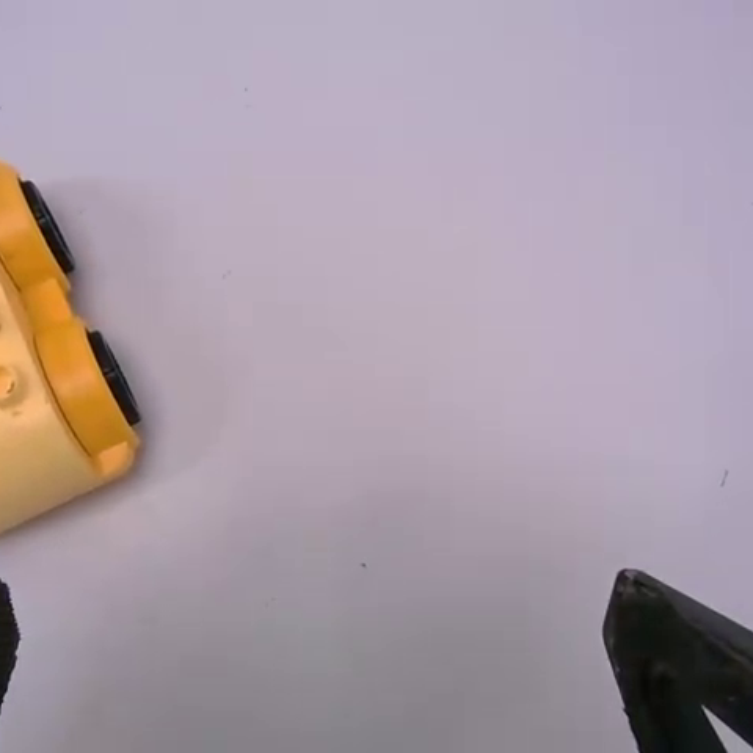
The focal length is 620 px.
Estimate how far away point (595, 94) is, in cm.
21.9
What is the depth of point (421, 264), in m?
0.19
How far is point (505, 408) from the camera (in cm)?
18.5
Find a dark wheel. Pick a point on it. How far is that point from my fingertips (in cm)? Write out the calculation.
Where the fingertips would meet: at (309, 609), depth ≈ 9.5 cm
Dark wheel: at (36, 203), depth ≈ 15.7 cm
Forward = object depth - fingertip depth = 15.7 - 9.5 = 6.2 cm
Right of the fingertips ≈ -6.9 cm
Down from the fingertips ≈ -8.1 cm
Distance = √(forward² + right² + down²) = √(6.2² + (-6.9)² + (-8.1)²) = 12.3 cm
